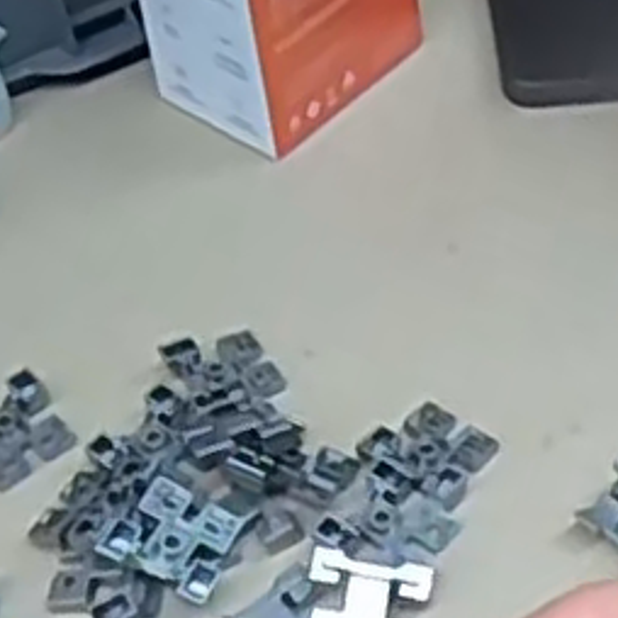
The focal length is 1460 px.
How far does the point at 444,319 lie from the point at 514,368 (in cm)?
3.1

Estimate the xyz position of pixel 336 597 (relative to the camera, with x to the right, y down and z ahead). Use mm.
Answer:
(8, 76, 386)

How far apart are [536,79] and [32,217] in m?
0.191

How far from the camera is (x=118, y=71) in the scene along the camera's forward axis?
569 millimetres

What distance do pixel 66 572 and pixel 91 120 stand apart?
209 millimetres

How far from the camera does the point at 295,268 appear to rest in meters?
0.483

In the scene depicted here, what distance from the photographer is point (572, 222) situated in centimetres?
49.8

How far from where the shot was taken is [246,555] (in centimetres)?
41.1

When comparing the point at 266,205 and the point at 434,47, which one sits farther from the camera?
the point at 434,47

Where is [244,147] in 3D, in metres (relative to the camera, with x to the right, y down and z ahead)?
(-0.023, -0.059, 0.538)

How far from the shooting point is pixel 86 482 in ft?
1.410

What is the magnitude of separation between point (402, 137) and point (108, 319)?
128 millimetres

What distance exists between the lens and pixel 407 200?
0.504 m

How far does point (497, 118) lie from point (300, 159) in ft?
0.249

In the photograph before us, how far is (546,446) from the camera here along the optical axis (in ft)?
1.400

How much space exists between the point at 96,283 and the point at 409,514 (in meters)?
0.147

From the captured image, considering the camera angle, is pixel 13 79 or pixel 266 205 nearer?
pixel 266 205

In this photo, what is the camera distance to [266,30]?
1.626 feet

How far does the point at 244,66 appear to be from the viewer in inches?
20.05

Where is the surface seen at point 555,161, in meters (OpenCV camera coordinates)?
(0.089, -0.053, 0.517)
